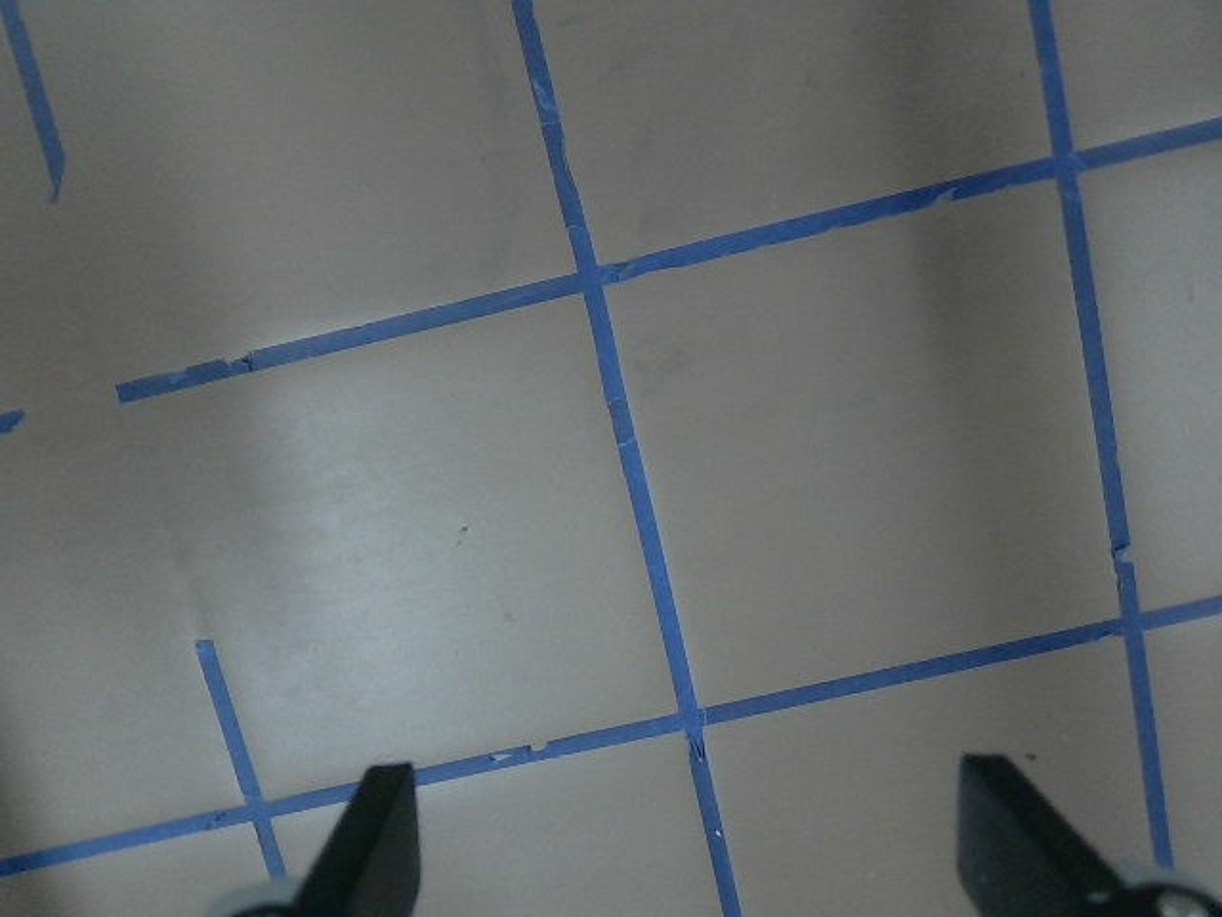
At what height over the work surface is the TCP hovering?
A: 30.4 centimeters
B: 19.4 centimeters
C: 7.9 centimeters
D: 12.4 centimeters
A
